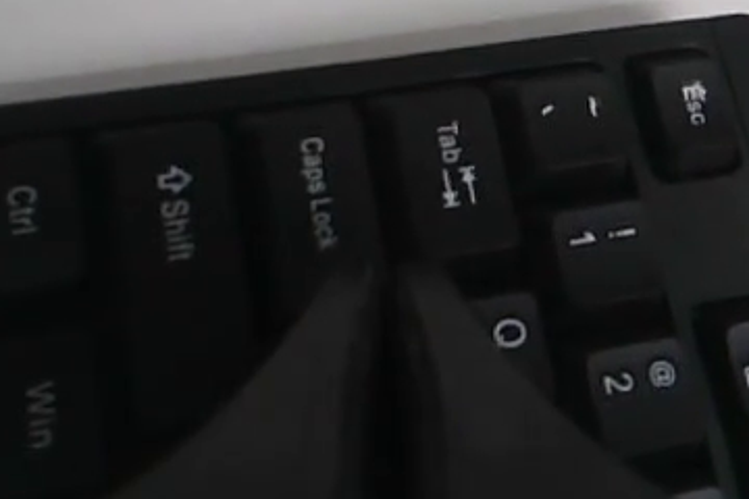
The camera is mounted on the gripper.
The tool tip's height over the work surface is 0.030 metres.
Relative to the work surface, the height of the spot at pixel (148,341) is 0.019 metres.
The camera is 0.151 metres above the work surface.
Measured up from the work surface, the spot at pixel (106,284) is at 0.018 metres.
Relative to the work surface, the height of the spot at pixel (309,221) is 0.020 metres.
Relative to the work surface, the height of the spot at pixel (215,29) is 0.000 metres.
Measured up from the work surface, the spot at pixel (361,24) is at 0.000 metres.
